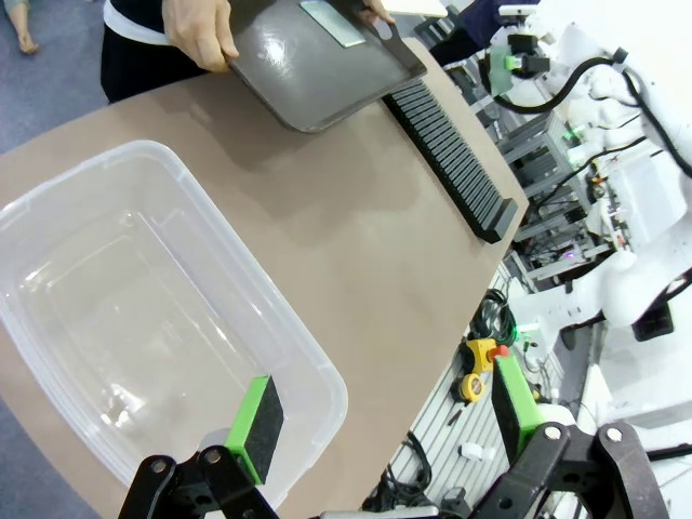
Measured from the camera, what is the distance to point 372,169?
0.672 m

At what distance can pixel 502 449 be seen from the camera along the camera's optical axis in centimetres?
86.8

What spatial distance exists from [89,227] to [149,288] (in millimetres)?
95

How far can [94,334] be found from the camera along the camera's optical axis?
0.329 meters

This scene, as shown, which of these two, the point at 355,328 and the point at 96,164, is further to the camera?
the point at 355,328

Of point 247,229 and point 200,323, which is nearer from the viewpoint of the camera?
point 200,323

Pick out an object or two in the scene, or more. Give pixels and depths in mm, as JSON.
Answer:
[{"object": "box", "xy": [163, 314], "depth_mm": 382}]

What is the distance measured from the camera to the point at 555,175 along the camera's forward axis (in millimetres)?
2341

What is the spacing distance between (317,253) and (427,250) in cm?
24.3

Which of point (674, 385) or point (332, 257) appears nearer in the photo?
point (332, 257)

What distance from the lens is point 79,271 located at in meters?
0.336

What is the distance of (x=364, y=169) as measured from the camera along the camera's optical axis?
65.8 cm

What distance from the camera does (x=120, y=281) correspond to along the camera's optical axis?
36.2 cm

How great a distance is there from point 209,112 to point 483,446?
0.891 meters

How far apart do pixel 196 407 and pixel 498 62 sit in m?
0.662

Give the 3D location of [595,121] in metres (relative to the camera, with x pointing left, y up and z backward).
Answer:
(-1.930, 1.113, -2.468)

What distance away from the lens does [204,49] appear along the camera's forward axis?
379 millimetres

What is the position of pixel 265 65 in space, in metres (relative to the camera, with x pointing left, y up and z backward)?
(0.109, 0.272, -0.480)
